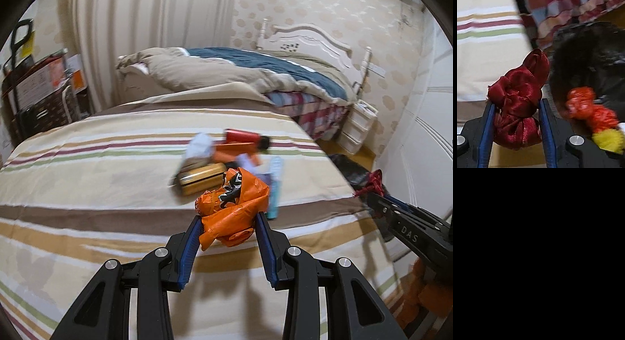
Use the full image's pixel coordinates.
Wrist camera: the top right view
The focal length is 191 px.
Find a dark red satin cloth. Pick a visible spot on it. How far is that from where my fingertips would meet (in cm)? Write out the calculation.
Where the fingertips would meet: pixel (519, 110), depth ≈ 12.9 cm
Dark red satin cloth: pixel (517, 102), depth ≈ 10.8 cm
Forward = object depth − fingertip depth = 10.8 − 12.9 = -2.1 cm
Right of the fingertips ≈ -0.1 cm
Down from the fingertips ≈ -1.1 cm
Total distance = √(forward² + right² + down²) = √((-2.1)² + (-0.1)² + (-1.1)²) = 2.4 cm
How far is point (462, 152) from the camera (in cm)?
7.2
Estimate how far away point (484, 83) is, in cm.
17.9
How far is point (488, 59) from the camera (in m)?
0.201
